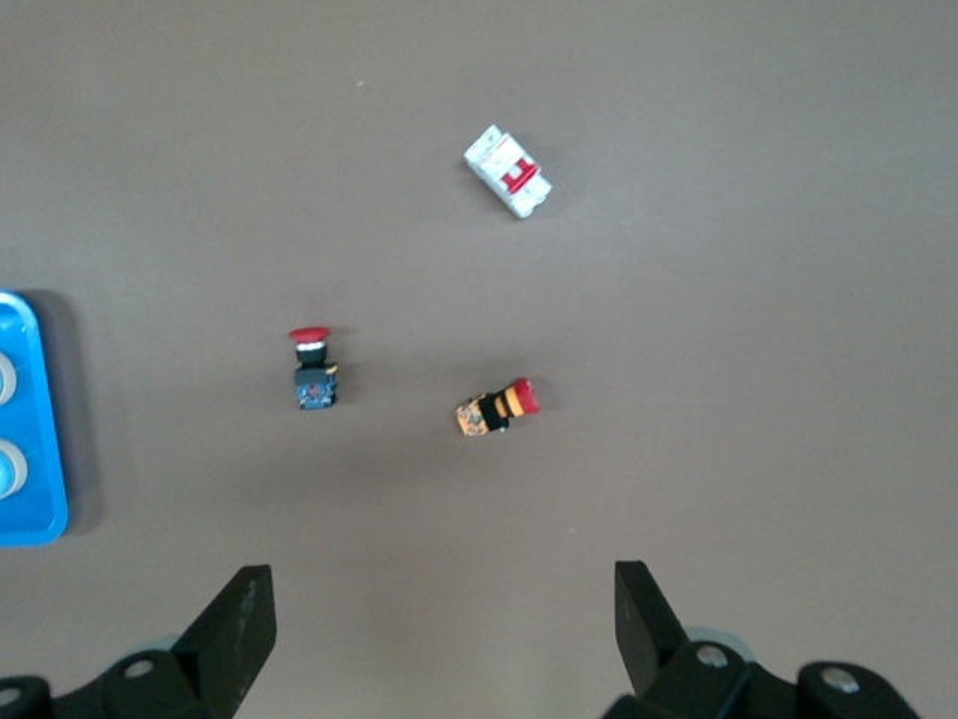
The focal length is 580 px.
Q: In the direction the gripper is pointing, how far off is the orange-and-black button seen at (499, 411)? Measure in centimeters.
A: 39.8 cm or so.
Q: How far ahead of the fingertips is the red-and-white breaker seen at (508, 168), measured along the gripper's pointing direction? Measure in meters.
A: The red-and-white breaker seen at (508, 168): 0.352 m.
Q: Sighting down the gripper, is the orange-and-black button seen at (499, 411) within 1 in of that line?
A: No.
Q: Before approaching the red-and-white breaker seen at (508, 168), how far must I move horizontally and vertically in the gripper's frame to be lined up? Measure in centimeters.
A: It's 3.6 cm right and 18.5 cm up in the gripper's frame.
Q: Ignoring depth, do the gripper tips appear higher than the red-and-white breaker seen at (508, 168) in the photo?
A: No.
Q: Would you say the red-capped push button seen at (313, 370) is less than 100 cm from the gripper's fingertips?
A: Yes.
